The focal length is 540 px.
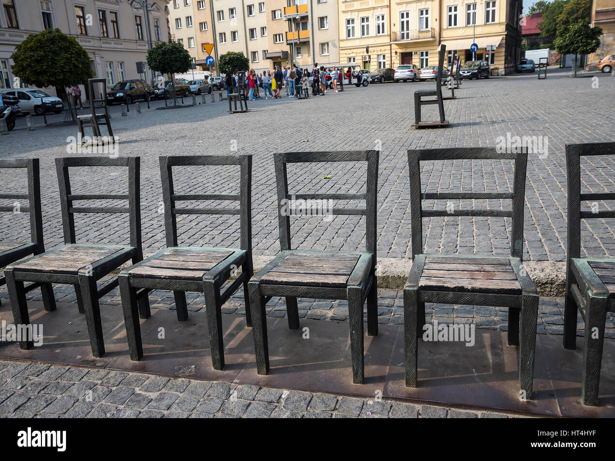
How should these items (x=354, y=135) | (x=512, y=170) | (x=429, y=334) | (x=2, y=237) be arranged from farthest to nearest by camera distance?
(x=354, y=135), (x=512, y=170), (x=2, y=237), (x=429, y=334)

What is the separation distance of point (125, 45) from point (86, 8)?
470 cm

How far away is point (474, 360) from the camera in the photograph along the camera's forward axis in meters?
3.08

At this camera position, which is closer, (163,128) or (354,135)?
(354,135)

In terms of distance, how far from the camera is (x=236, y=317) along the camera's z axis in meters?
3.87

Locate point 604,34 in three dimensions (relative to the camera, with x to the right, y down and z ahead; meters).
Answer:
(26.55, -17.48, 48.61)

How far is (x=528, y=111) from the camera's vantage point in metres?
15.3

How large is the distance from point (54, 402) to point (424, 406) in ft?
6.44

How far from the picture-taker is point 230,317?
3868 millimetres

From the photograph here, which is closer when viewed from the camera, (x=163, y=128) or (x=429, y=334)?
(x=429, y=334)

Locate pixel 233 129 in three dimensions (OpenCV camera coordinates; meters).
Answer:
(-2.15, -2.91, 15.69)

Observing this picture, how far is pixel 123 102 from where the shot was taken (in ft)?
119

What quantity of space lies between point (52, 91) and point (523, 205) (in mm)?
40665

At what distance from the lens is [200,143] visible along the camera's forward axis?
42.1 ft

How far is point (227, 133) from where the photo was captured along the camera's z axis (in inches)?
588

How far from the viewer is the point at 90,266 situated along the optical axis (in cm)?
327

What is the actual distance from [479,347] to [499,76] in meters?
48.0

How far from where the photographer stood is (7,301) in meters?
4.32

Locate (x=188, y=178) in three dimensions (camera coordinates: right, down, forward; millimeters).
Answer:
(-1938, -845, 8825)

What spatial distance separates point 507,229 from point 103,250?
367 cm

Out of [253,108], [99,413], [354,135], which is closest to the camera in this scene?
[99,413]

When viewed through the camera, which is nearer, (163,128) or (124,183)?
(124,183)
